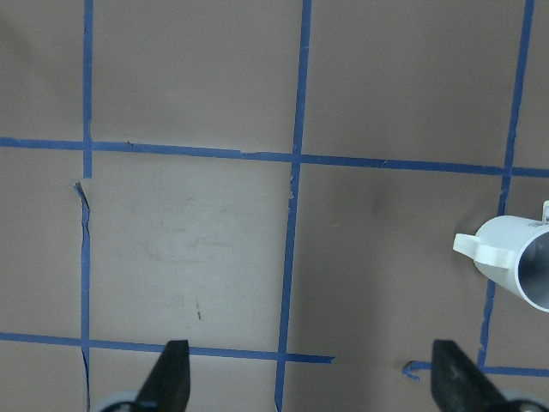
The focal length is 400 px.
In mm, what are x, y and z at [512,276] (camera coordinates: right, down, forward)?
(223, 65, 375)

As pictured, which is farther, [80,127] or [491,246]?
[80,127]

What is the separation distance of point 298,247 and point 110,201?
0.748 feet

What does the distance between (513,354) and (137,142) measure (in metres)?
0.514

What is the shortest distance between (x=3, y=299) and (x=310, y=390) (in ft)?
1.281

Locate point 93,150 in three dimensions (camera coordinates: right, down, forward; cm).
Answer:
(-21.2, -6.6, 46.0)

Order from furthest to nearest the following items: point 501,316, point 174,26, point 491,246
point 501,316
point 174,26
point 491,246

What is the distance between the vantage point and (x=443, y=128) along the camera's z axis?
45.1 cm

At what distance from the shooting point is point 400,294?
1.557ft

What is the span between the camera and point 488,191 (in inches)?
18.06

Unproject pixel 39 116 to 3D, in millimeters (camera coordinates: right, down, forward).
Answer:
(-274, -105, 457)

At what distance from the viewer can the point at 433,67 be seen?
44.4 centimetres

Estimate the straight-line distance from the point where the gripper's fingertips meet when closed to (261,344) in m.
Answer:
0.344

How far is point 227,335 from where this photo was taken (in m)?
0.484

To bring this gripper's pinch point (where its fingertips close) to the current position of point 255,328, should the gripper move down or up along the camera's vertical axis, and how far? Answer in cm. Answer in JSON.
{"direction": "down", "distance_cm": 8.9}

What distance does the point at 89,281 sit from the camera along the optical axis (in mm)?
479

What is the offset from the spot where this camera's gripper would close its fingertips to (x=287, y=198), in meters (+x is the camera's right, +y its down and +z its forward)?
(0.000, -0.068, 0.303)

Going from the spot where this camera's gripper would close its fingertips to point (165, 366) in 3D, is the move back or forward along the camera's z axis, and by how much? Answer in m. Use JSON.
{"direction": "back", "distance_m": 0.036}

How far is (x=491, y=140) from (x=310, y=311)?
0.940 ft

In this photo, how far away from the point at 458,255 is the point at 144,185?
1.236 feet

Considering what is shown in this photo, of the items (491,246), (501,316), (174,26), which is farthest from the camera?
(501,316)

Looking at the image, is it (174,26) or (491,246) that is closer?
(491,246)

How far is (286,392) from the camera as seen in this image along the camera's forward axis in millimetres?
491

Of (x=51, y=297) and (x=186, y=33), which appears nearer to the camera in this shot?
(x=186, y=33)

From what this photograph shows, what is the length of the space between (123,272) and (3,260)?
0.145 meters

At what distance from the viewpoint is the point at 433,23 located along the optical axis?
0.438m

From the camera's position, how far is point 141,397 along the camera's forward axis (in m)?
0.110
